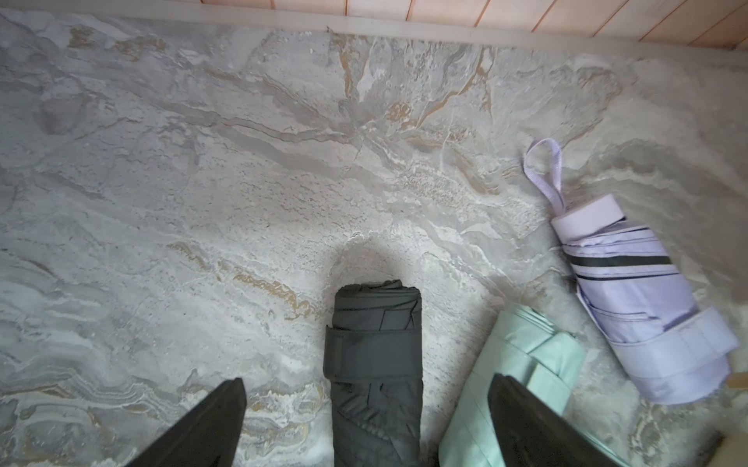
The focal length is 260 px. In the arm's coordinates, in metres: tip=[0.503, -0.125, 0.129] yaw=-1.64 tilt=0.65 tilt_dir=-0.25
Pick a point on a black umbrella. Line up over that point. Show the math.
Black umbrella: at (374, 363)
Going straight down, the gripper lands at: (350, 341)
Gap right in the picture ≈ 0.016 m
Gap up in the picture ≈ -0.014 m
Picture right, in the arm's axes = (cos(yaw), sin(yaw)) = (cos(-1.64), sin(-1.64)) = (-0.069, -0.998)
Picture up, in the arm's axes = (-sin(yaw), cos(yaw)) = (0.998, -0.069)
Move = gap right × picture right + gap up × picture up = 0.016 × (-0.069, -0.998) + (-0.014) × (0.998, -0.069) = (-0.015, -0.015) m
Target = tip + move = (0.503, -0.125) + (-0.015, -0.015) = (0.488, -0.140) m
Distance to move = √((-0.015)² + (-0.015)²) = 0.021 m
Lined up before the move (within 0.02 m)? 0.021 ≥ 0.02, so no
